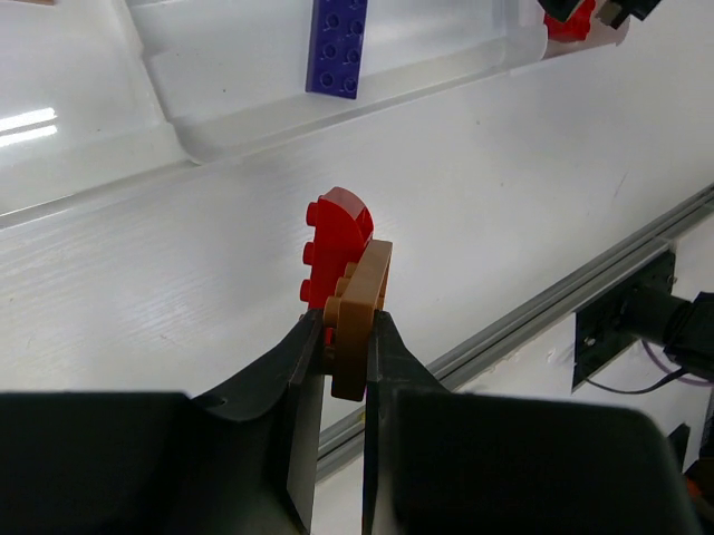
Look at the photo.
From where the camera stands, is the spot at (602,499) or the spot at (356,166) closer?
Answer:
the spot at (602,499)
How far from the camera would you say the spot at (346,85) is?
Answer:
26.7 cm
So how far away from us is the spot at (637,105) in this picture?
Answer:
44.8 cm
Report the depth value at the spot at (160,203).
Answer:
24.9 cm
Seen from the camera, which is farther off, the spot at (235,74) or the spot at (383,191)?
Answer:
the spot at (383,191)
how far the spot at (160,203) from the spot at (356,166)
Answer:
13.0 cm
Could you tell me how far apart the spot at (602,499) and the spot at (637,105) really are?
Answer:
53.4 cm
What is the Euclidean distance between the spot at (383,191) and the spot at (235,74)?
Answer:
12.8 cm
